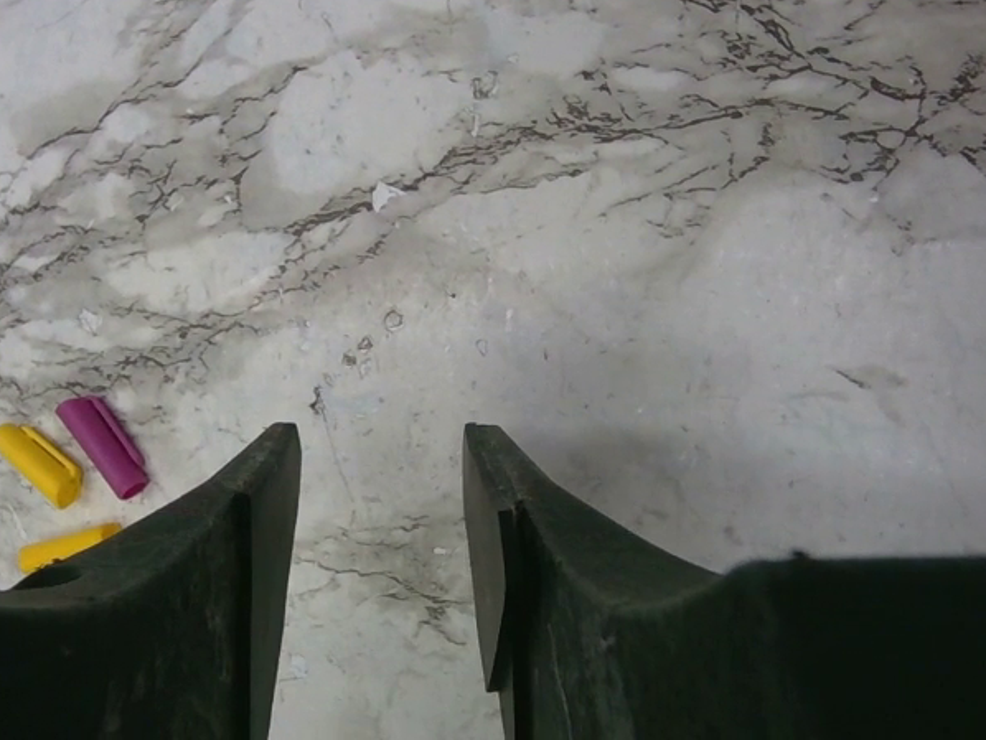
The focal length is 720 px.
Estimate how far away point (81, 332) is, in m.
0.260
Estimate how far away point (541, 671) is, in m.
0.066
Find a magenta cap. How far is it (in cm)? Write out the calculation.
Location: (88, 417)
Edge pixels: (75, 399), (140, 490)
Span in pixels = √((140 - 75)² + (490 - 399)²) = 112 px
True span ≈ 4.0 cm
Depth = focal length × true span / span in pixels = 720 × 4.0 / 112 = 25.7 cm
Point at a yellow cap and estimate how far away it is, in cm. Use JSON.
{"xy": [33, 455], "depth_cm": 25.8}
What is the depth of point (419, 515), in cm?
21.0
